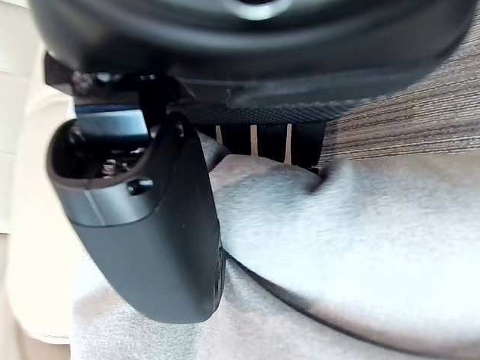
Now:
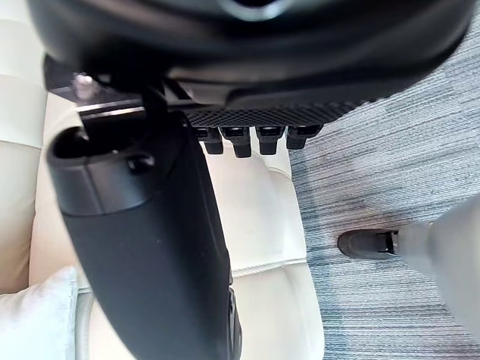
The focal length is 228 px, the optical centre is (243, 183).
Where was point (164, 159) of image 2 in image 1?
on the gripper
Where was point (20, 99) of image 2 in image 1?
out of view
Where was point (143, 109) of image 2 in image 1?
on the gripper
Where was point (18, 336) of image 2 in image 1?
out of view
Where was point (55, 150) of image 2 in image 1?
on the gripper
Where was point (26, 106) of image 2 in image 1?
out of view
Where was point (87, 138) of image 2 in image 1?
on the gripper
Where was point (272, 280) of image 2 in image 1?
hidden
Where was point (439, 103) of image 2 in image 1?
out of view
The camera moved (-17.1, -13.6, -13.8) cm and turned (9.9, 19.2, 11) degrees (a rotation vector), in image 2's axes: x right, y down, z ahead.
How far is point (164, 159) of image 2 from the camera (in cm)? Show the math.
Match in image 1: it moves with the camera, so can't triangulate
Depth ≈ 4.6 cm
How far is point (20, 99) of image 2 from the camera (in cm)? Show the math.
Match in image 1: out of view, so can't triangulate
Depth ≈ 61.9 cm
